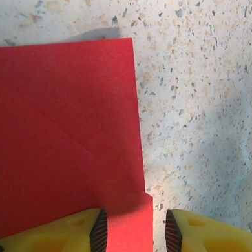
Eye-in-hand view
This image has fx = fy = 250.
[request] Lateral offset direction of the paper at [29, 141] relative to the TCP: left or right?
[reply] left
